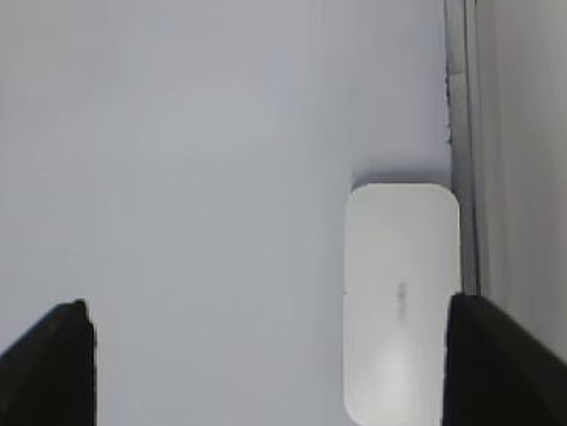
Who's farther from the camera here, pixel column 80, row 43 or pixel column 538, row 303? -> pixel column 80, row 43
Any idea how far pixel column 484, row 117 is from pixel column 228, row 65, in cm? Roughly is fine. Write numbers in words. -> sixteen centimetres
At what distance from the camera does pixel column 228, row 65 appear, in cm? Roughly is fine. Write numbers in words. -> forty-six centimetres
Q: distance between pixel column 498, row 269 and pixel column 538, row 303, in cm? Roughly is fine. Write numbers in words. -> three centimetres
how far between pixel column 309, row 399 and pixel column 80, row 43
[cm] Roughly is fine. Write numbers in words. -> twenty-six centimetres
